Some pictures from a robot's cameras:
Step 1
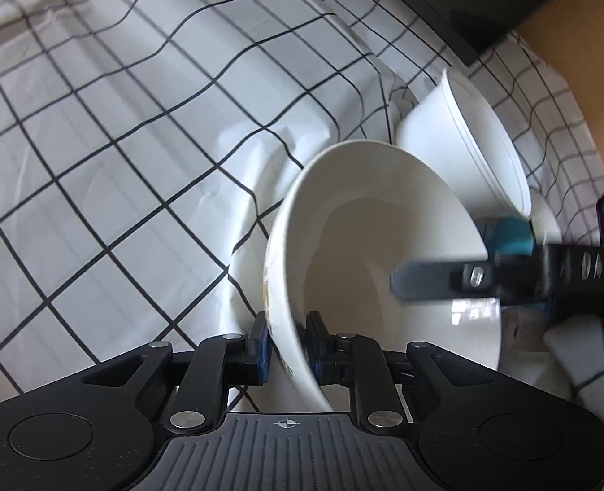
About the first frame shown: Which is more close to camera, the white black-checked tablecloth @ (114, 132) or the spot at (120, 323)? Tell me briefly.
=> It's the spot at (120, 323).
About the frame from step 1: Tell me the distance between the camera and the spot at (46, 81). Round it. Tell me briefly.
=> Looks like 15 centimetres.
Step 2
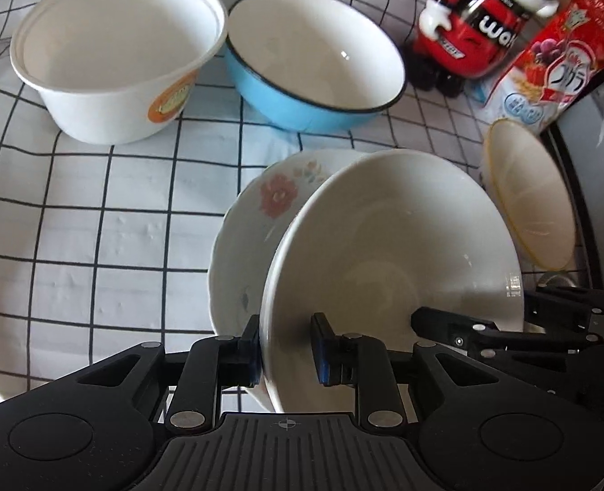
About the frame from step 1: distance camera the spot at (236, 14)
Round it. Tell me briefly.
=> It's about 21 centimetres away.
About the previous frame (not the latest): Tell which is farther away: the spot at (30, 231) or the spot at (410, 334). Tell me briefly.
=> The spot at (410, 334), I'd say.
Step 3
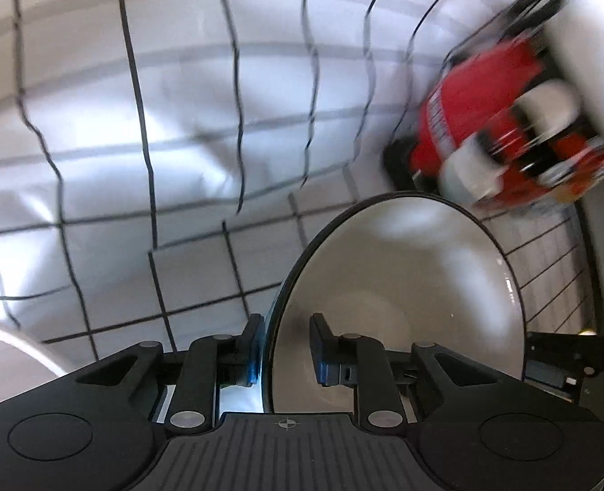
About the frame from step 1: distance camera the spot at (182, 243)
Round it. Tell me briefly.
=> Maybe 17 centimetres.
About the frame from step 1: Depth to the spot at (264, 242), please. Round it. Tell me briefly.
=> 19 centimetres, roughly.
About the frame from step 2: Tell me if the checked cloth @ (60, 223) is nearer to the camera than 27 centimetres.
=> Yep
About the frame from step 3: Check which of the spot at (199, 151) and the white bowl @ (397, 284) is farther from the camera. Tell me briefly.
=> The white bowl @ (397, 284) is further away.
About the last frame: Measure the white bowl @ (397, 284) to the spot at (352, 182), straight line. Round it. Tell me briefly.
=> My estimate is 8 centimetres.
